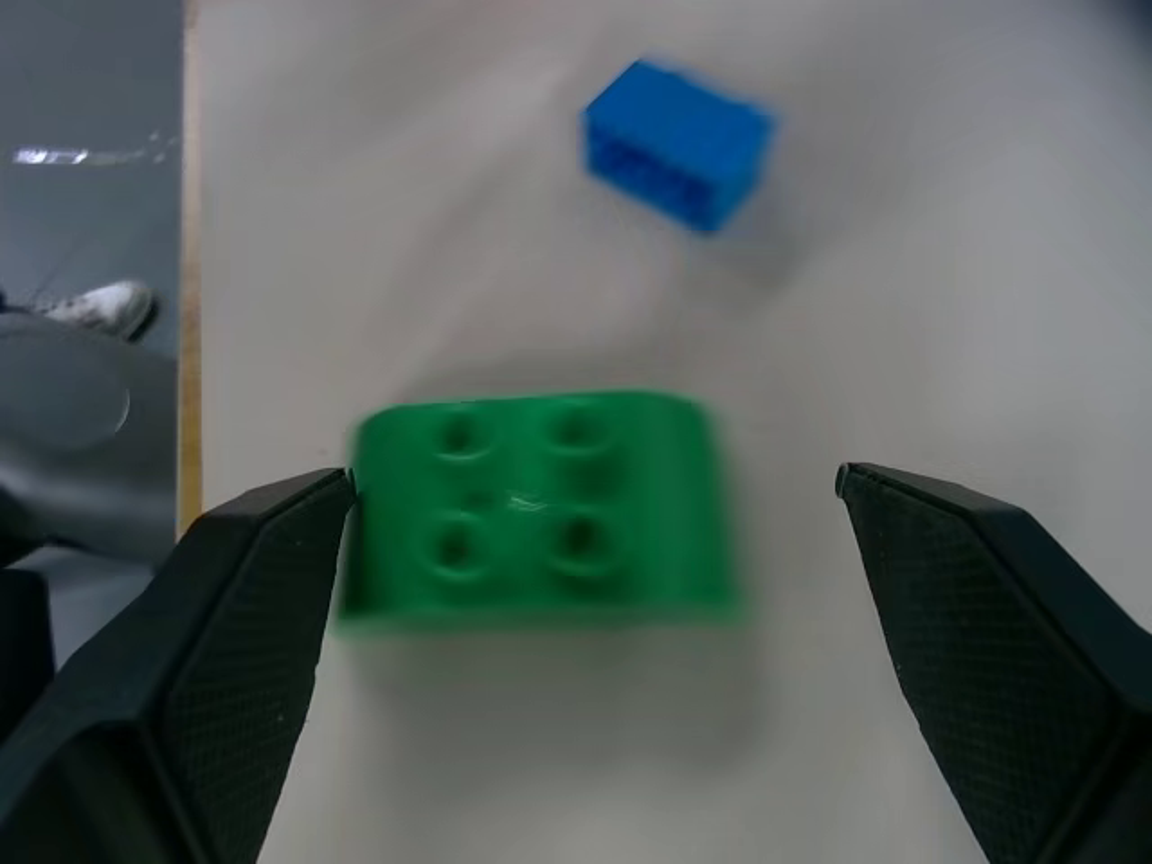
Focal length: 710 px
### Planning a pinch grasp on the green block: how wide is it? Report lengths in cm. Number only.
3.2

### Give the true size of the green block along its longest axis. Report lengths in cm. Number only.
5.4

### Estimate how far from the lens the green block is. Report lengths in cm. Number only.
9.7

